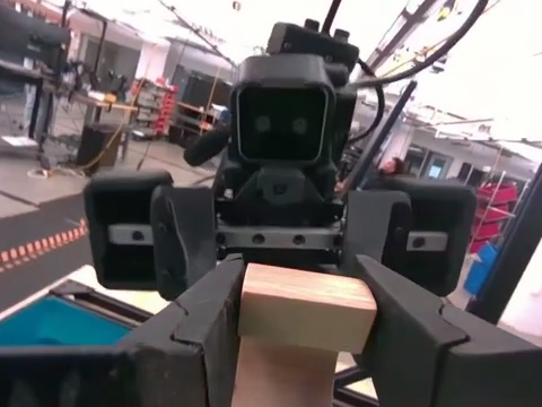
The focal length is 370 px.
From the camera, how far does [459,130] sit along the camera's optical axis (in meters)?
4.814

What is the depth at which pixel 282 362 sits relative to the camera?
9.2 cm

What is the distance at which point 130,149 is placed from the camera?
508.5 cm

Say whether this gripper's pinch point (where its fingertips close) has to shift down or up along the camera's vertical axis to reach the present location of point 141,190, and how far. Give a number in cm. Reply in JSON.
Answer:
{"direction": "up", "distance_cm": 2.6}

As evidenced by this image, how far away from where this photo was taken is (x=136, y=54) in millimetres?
4968

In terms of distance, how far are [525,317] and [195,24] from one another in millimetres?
5204

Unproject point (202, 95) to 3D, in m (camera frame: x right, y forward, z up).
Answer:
(-0.993, 5.285, 1.559)

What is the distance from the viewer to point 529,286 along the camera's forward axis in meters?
3.556

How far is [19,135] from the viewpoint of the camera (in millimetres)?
4086

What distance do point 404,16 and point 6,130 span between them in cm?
426.3

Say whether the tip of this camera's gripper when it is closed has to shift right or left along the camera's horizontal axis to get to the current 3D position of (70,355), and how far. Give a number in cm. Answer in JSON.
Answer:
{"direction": "left", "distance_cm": 2.7}

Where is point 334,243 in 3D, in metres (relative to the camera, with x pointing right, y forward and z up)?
(0.031, 0.182, -0.020)

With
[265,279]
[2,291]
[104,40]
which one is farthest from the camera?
[104,40]

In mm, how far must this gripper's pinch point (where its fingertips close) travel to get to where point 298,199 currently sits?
81

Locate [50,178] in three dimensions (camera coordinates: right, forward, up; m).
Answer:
(-2.224, 3.620, 0.255)

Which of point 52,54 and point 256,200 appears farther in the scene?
point 52,54

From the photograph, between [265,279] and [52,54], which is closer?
[265,279]

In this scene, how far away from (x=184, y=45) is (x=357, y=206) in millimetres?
5504

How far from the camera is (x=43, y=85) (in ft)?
12.697

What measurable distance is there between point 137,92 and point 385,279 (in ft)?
17.990

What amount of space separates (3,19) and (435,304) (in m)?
4.734

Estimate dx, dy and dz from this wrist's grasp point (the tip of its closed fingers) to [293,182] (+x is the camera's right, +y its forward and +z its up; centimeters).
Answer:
(0.3, 7.7, 3.1)

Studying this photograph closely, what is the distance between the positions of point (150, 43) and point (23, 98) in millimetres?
1772

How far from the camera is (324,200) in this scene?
0.624 feet

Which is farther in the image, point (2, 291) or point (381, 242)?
point (2, 291)

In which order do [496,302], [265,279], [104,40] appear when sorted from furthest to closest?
1. [104,40]
2. [496,302]
3. [265,279]

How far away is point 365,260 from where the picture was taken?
101mm
